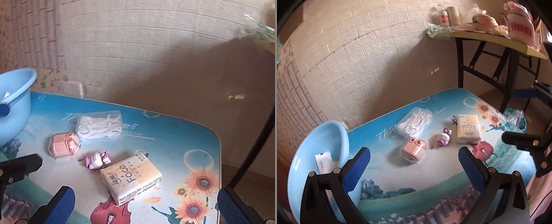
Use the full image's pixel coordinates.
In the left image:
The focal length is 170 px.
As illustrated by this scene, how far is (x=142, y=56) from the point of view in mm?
723

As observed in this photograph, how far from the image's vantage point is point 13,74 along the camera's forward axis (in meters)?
0.346

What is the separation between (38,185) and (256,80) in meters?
0.750

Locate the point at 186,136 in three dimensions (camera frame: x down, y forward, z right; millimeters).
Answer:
(43, 291, 87)

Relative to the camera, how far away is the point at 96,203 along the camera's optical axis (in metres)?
0.178

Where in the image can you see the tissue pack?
(132,178)

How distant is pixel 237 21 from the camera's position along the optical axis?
0.483 meters

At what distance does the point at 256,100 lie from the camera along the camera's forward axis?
589 mm

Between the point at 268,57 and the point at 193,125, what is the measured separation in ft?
1.615

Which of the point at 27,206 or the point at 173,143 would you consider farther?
the point at 173,143

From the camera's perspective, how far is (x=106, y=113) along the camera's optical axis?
11.89 inches

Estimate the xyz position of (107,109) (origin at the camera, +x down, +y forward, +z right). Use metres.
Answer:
(-0.008, 0.363, -0.064)

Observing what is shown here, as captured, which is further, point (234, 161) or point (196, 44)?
point (234, 161)

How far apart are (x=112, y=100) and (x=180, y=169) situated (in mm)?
729

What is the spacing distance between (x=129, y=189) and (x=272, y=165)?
0.911 meters

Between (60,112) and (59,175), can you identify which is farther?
(60,112)

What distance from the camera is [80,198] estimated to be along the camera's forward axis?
0.182 m

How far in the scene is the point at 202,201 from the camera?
18.1 centimetres
